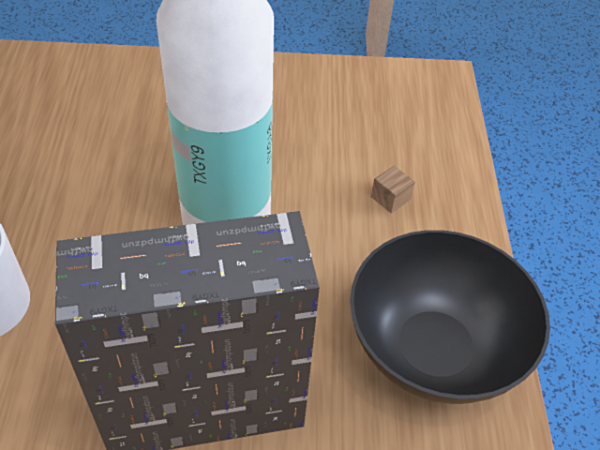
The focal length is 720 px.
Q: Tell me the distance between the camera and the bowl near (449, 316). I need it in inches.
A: 25.8
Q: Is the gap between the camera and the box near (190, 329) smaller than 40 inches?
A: Yes.
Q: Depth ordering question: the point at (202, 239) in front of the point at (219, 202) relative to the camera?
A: Yes.
